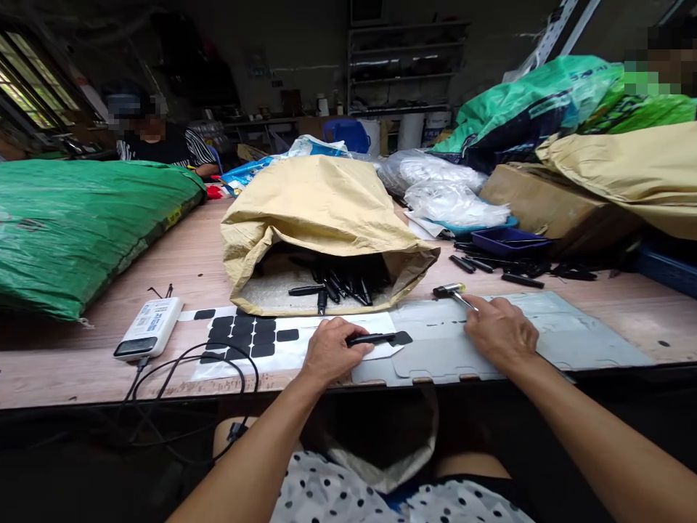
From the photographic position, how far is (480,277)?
537 mm

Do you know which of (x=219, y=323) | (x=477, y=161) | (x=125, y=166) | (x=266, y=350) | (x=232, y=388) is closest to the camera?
(x=232, y=388)

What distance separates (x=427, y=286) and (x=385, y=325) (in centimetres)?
16.3

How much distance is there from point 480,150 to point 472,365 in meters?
0.83

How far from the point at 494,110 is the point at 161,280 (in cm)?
111.3

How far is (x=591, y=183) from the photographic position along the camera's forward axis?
0.48m

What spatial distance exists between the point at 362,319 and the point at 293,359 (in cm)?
14.8

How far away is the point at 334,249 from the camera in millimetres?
424

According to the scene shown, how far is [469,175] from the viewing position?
76.4 centimetres

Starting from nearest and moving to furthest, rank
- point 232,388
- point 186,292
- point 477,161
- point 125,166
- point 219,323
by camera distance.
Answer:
point 232,388 → point 219,323 → point 186,292 → point 125,166 → point 477,161

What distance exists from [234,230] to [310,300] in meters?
0.26

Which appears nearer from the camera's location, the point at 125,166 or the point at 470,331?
the point at 470,331

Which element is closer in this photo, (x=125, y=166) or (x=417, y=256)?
(x=417, y=256)

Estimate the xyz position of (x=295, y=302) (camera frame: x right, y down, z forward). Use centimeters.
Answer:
(-11.2, 11.1, 45.7)

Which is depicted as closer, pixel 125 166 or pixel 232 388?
pixel 232 388

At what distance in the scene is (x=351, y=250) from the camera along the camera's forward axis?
16.43 inches

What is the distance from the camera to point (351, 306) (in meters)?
0.45

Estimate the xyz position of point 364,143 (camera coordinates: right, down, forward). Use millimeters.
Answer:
(151, -1620, 2362)

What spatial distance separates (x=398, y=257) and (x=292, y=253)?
0.27 m

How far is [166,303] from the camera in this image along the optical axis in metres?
0.42

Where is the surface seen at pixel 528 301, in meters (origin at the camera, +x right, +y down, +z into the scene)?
(0.343, 0.103, 0.482)

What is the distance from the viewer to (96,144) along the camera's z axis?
1.99 m

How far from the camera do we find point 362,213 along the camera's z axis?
1.649 feet
